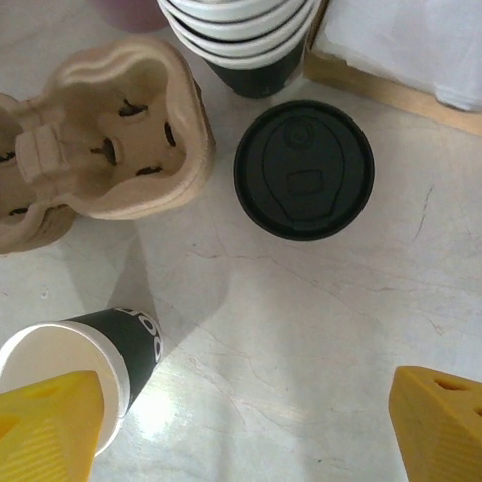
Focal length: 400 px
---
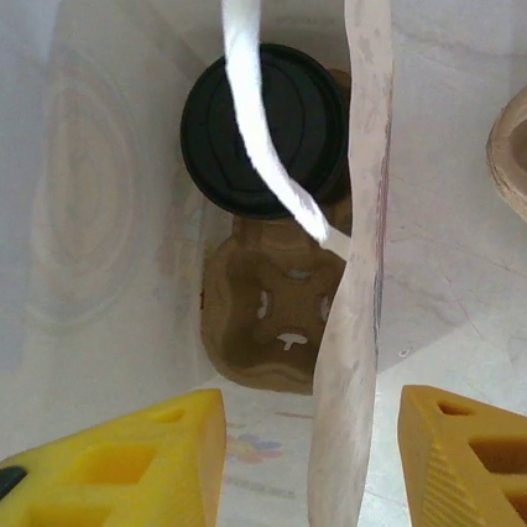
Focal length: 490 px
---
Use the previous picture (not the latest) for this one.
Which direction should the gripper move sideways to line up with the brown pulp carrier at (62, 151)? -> left
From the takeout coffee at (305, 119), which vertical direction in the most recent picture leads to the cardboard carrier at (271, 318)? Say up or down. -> down
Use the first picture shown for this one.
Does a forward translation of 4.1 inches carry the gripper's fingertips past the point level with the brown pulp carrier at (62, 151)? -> nope
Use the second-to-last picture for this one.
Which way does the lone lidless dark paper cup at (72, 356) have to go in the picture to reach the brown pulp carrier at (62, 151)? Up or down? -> up
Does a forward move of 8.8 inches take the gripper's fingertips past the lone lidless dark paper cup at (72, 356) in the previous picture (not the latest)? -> yep
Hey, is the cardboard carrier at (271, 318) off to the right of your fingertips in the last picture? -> nope
